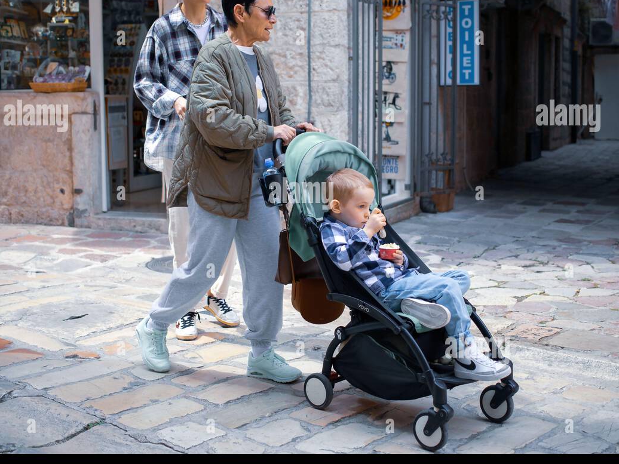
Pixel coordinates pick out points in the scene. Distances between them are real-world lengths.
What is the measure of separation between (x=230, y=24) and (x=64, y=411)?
5.83 feet

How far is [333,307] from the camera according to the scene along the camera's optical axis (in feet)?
12.2

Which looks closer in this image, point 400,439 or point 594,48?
point 400,439

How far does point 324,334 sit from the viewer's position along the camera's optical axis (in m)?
4.79

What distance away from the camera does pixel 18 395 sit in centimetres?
366

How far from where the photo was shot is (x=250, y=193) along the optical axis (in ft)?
12.4

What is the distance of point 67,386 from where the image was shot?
3801mm

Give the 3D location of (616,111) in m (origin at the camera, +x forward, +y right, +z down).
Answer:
(27.35, 9.67, -3.79)

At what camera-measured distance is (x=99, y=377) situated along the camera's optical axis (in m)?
3.95

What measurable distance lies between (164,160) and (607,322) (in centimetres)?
268

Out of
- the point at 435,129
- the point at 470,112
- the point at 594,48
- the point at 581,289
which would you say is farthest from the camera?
the point at 594,48

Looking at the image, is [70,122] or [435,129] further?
[435,129]

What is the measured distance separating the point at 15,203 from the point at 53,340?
4.30m

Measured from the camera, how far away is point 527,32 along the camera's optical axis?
17.2m

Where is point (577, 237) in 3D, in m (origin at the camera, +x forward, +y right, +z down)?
(7.95, 2.45, 0.05)

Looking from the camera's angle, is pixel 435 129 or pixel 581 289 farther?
pixel 435 129

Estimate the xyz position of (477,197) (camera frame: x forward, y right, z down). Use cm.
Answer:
(1027, 198, -40)

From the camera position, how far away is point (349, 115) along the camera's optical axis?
298 inches

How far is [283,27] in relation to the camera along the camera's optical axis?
7.47 m

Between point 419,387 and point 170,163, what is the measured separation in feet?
7.27

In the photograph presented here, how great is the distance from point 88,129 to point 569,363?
540 centimetres

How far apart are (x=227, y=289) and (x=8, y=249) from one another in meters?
2.87
